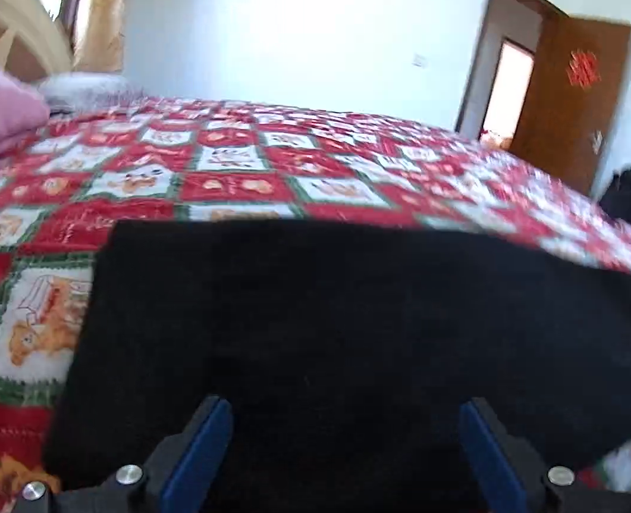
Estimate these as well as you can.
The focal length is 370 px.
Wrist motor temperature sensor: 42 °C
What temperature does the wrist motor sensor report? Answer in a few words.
42 °C
How far back from the lens is the point at column 379, row 428? Answer in mm.
~112 millimetres
Guess how far the brown door seen at column 575, row 91 is from the lens. Answer in mm.
~2163 millimetres
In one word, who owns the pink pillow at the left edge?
Unknown
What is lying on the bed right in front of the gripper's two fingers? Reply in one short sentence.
It is a piece of black fabric.
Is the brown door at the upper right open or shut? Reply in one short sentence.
The brown door is open.
How much farther from the camera is the point at column 246, row 278 than the point at column 130, row 451? Answer in mm.
~65 millimetres
